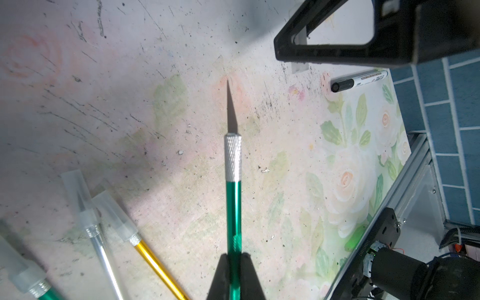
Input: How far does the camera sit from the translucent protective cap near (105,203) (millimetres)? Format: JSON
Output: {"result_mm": 128}
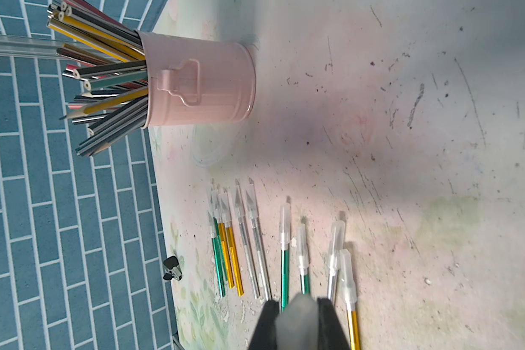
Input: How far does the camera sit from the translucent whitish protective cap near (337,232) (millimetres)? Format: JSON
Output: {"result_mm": 255}
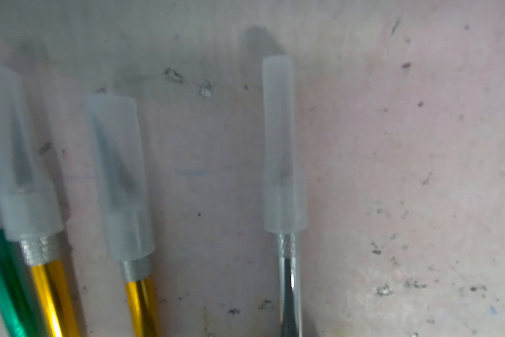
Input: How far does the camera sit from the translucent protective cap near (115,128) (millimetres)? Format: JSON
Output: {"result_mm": 73}
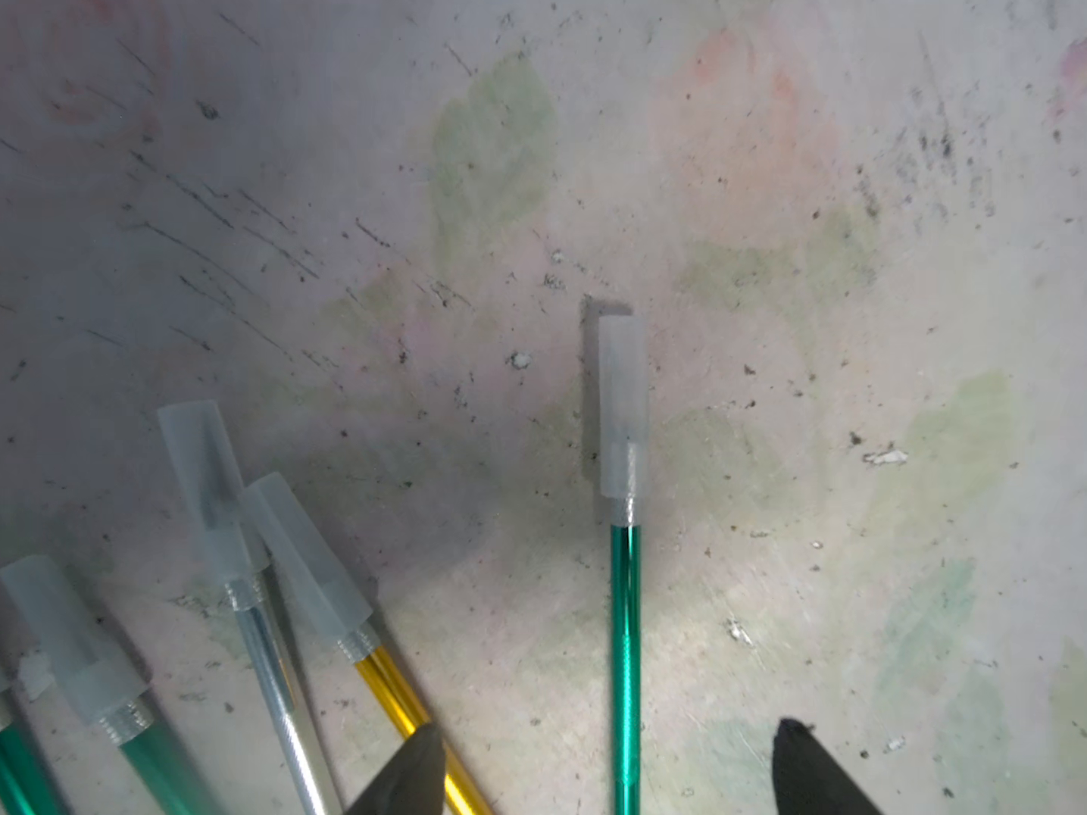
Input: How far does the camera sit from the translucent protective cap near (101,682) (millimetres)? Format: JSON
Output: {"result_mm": 123}
